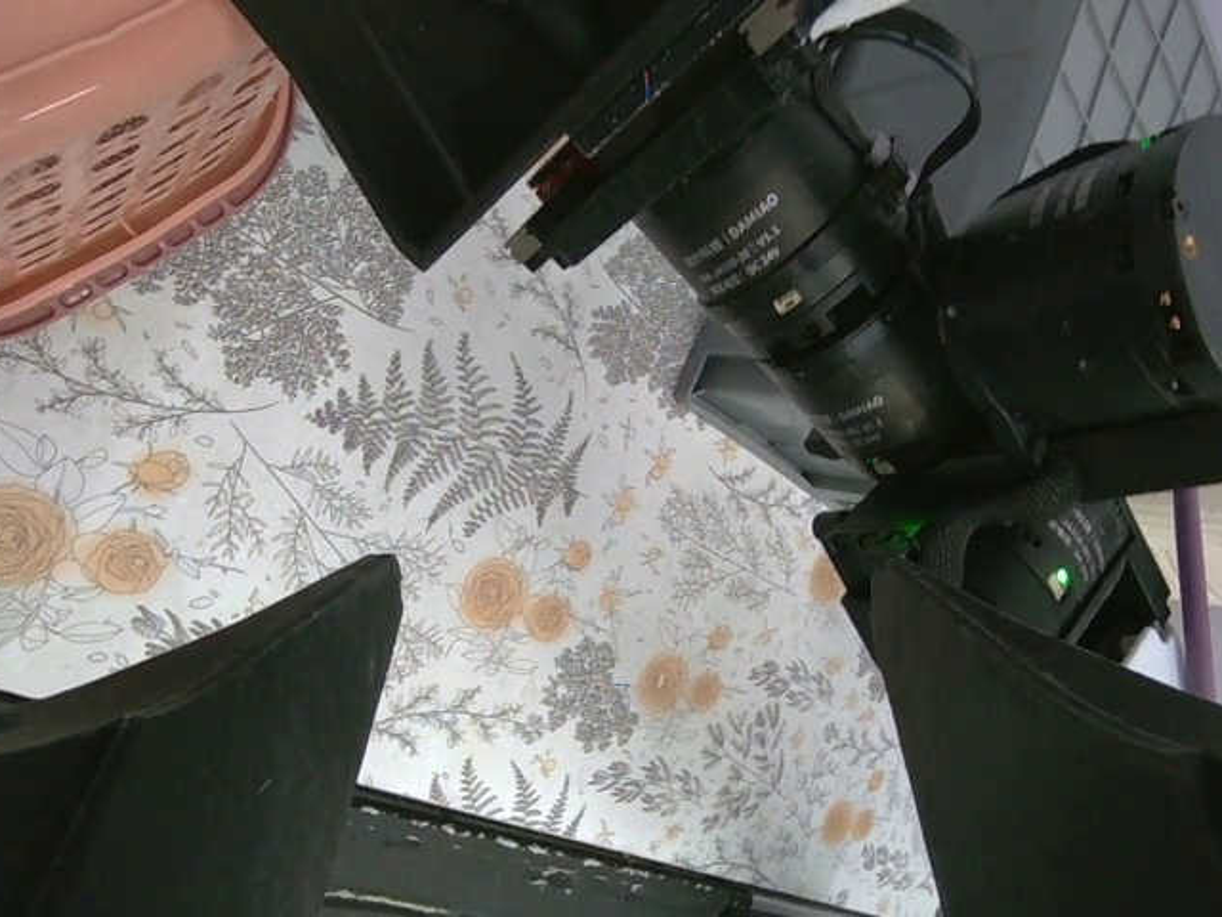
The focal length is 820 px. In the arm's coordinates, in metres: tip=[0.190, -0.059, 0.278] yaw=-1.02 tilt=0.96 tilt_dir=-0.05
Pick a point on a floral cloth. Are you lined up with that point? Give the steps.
Floral cloth: at (310, 405)
Going straight down, the gripper lands at: (255, 445)
Error right in the image ≈ 0.024 m
Error up in the image ≈ 0.017 m
Image right, in the arm's axes = (cos(yaw), sin(yaw)) = (cos(-1.02), sin(-1.02)) = (0.523, -0.852)
Image up, in the arm's axes = (-sin(yaw), cos(yaw)) = (0.852, 0.523)
Move = error right · image right + error up · image up = 0.024 · (0.523, -0.852) + 0.017 · (0.852, 0.523) = (0.027, -0.012) m
New position = tip + move = (0.190, -0.059) + (0.027, -0.012) = (0.217, -0.071) m
Length of the move = √(0.027² + (-0.012)²) = 0.030 m
Lined up (within 0.02 m)? 0.030 ≥ 0.02, so no
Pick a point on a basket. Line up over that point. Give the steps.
Basket: at (63, 132)
Going straight down, the gripper lands at: (255, 445)
Error right in the image ≈ -0.074 m
Error up in the image ≈ 0.086 m
Image right, in the arm's axes = (cos(yaw), sin(yaw)) = (cos(-1.02), sin(-1.02)) = (0.523, -0.852)
Image up, in the arm's axes = (-sin(yaw), cos(yaw)) = (0.852, 0.523)
Move = error right · image right + error up · image up = -0.074 · (0.523, -0.852) + 0.086 · (0.852, 0.523) = (0.035, 0.108) m
New position = tip + move = (0.190, -0.059) + (0.035, 0.108) = (0.225, 0.049) m
Length of the move = √(0.035² + 0.108²) = 0.114 m
Lined up to begin with (within 0.02 m)? 0.114 ≥ 0.02, so no
